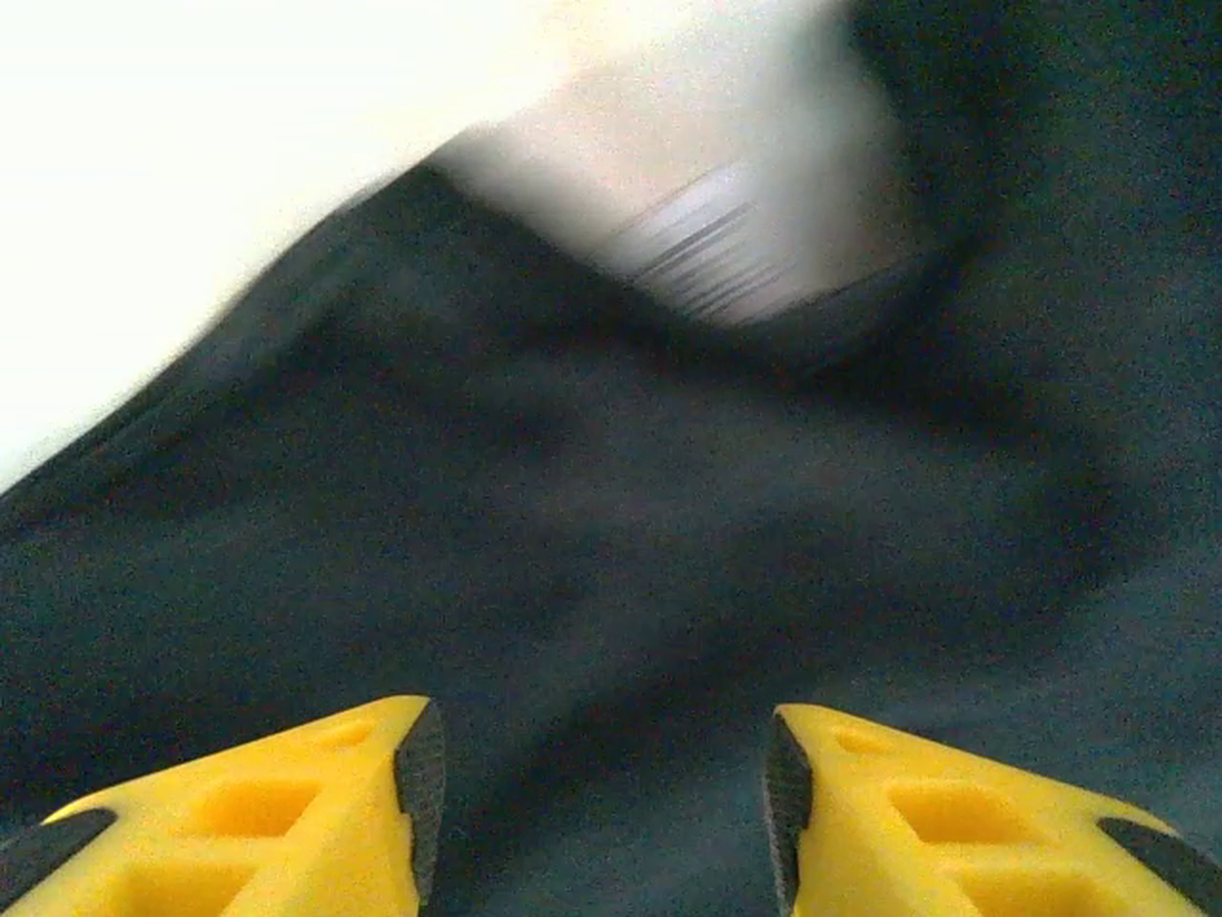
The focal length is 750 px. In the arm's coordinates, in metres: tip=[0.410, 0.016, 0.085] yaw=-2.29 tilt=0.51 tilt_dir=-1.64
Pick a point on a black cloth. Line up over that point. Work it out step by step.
Black cloth: at (447, 469)
Spot straight below the gripper: (484, 599)
Gap right in the picture ≈ -0.005 m
Gap up in the picture ≈ 0.026 m
Picture right, in the arm's axes = (cos(yaw), sin(yaw)) = (cos(-2.29), sin(-2.29)) = (-0.659, -0.752)
Picture up, in the arm's axes = (-sin(yaw), cos(yaw)) = (0.752, -0.659)
Move = gap right · picture right + gap up · picture up = -0.005 · (-0.659, -0.752) + 0.026 · (0.752, -0.659) = (0.023, -0.013) m
New position = tip + move = (0.410, 0.016) + (0.023, -0.013) = (0.433, 0.003) m
Length of the move = √(0.023² + (-0.013)²) = 0.026 m
Lined up before moving (within 0.02 m)? 0.026 ≥ 0.02, so no
